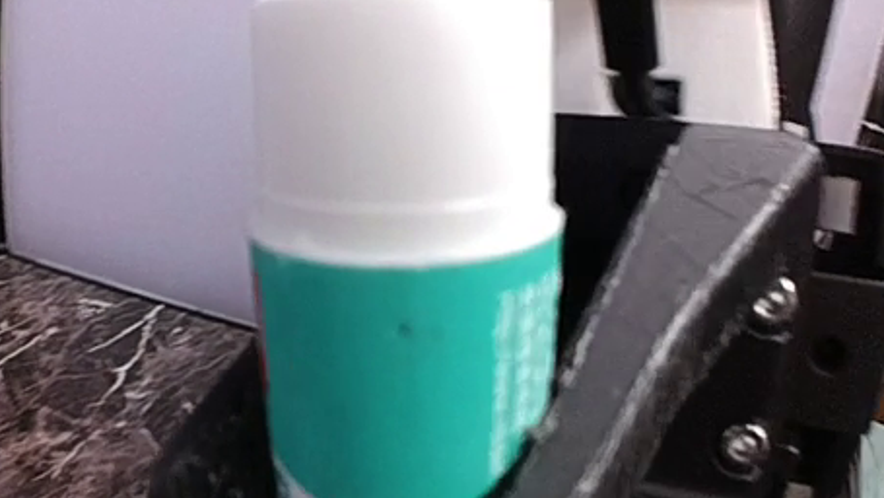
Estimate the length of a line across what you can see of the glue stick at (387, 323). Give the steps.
Real size: about 2.2 cm
Edge pixels: (261, 323), (554, 323)
Apparent size = 554 - 261 = 293 px
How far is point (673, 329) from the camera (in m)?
0.06
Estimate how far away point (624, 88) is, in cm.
11.1
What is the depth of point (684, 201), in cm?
7.2
